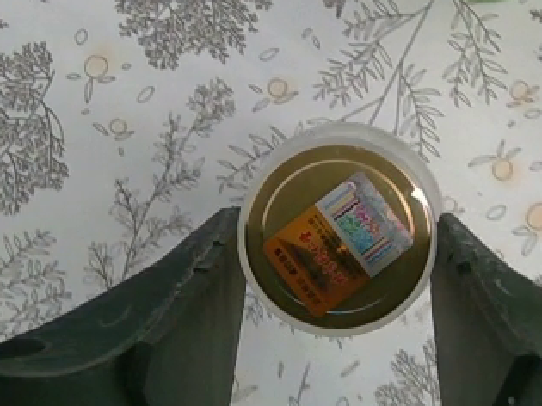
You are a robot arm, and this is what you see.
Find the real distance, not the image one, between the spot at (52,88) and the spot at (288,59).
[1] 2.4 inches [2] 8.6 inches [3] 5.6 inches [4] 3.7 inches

[4] 3.7 inches

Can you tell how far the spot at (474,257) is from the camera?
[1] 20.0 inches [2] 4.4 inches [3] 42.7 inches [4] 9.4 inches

[2] 4.4 inches

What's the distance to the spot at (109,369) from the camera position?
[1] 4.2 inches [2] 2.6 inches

[2] 2.6 inches

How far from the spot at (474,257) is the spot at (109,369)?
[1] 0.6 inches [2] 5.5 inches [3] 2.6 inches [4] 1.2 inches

[3] 2.6 inches

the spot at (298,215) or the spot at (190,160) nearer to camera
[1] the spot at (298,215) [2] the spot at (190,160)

[1] the spot at (298,215)

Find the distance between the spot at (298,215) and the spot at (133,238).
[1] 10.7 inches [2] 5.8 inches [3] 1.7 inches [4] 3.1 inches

[2] 5.8 inches

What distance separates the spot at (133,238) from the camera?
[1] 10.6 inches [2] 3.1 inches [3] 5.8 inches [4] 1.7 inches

[1] 10.6 inches

